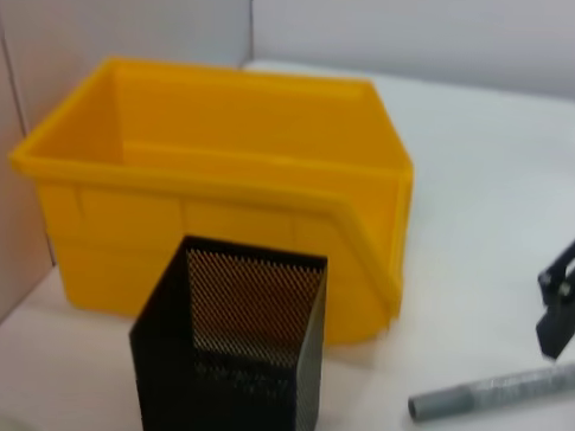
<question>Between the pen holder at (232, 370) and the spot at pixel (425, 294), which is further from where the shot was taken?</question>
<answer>Checking the spot at pixel (425, 294) against the pen holder at (232, 370), the farther from the camera turns out to be the spot at pixel (425, 294).</answer>
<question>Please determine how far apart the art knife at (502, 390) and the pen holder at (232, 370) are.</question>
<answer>The vector from the art knife at (502, 390) to the pen holder at (232, 370) has a length of 18.7 centimetres.</answer>
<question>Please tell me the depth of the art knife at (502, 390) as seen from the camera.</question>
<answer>From the lens, the art knife at (502, 390) is about 41.1 centimetres away.</answer>
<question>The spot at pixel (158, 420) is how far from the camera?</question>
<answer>In camera coordinates, the spot at pixel (158, 420) has a depth of 32.3 centimetres.</answer>
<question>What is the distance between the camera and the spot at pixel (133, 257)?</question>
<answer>Relative to the camera, the spot at pixel (133, 257) sits at a depth of 42.8 centimetres.</answer>
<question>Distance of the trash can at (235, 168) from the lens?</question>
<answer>The camera is separated from the trash can at (235, 168) by 52.1 centimetres.</answer>
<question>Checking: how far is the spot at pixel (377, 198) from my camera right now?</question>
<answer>The distance between the camera and the spot at pixel (377, 198) comes out to 50.2 centimetres.</answer>
